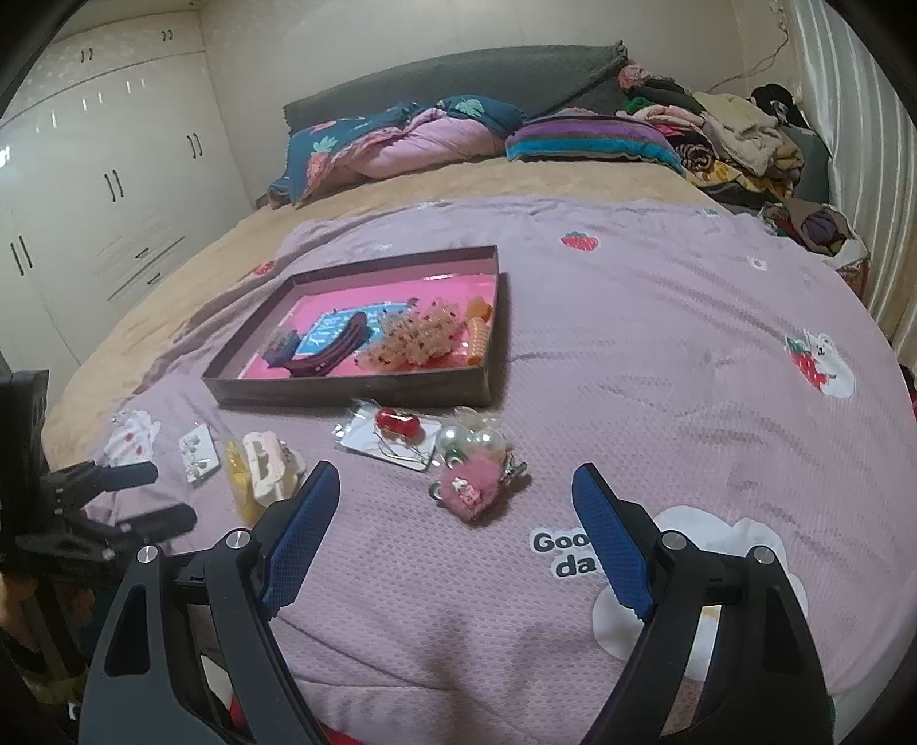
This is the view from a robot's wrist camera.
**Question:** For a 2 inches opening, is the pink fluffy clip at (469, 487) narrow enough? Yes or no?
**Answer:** Yes

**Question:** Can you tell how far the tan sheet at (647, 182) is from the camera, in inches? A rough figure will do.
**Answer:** 28

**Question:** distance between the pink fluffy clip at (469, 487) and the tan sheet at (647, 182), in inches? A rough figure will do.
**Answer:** 36

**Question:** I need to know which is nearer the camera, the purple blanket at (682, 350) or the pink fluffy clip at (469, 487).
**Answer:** pink fluffy clip

